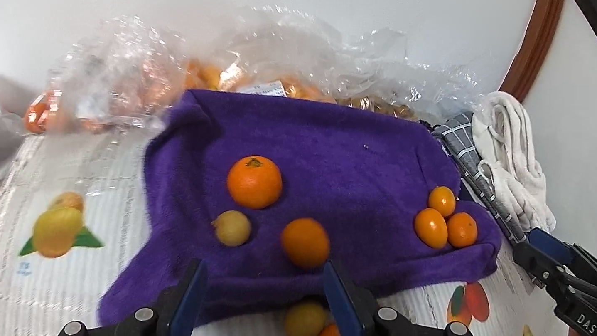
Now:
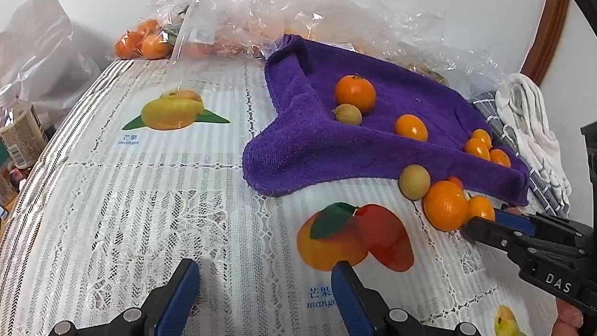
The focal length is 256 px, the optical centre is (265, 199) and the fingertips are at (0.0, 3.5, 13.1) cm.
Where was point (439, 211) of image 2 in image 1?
out of view
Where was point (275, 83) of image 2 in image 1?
[152, 183]
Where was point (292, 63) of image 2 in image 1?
[174, 150]
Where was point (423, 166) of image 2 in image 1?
[320, 298]
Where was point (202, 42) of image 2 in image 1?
[94, 116]
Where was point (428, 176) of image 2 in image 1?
[323, 315]
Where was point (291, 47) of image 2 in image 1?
[176, 125]
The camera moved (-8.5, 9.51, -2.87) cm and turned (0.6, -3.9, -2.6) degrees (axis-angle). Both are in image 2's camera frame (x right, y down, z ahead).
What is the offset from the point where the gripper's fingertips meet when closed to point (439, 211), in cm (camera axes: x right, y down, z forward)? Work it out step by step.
Same point in image 1: out of view, so can't triangulate
Depth ≈ 15.3 cm
Right of the camera ≈ 12.5 cm
Down from the camera ≈ 0.9 cm
Offset = (right, down, depth) - fingertips = (12.5, 0.9, 15.3) - (0.0, 3.5, 13.1) = (12.5, -2.6, 2.2) cm
Between the fingers? no
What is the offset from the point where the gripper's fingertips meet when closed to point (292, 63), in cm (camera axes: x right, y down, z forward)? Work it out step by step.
Same point in image 1: (174, 150)
Lens distortion: too large to triangulate
Depth ≈ 22.1 cm
Right of the camera ≈ 2.6 cm
Down from the camera ≈ -13.1 cm
Offset = (right, down, depth) - fingertips = (2.6, -13.1, 22.1) - (0.0, 3.5, 13.1) = (2.6, -16.6, 9.0) cm
Between the fingers? no
